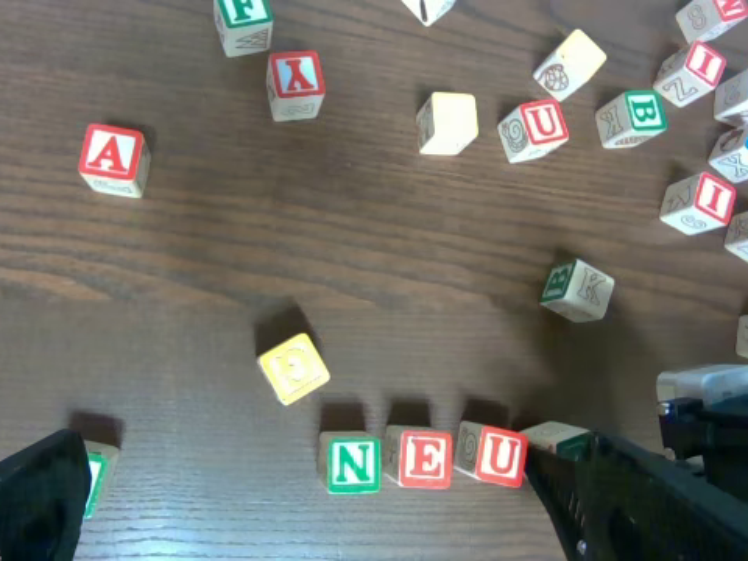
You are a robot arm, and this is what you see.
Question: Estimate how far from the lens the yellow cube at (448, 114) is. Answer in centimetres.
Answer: 32.1 cm

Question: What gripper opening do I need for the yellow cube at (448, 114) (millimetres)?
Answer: 38 mm

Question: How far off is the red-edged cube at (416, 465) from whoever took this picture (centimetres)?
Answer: 28.3 cm

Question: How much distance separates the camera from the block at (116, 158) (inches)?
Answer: 10.9 in

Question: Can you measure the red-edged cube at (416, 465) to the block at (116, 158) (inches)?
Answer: 9.4 in

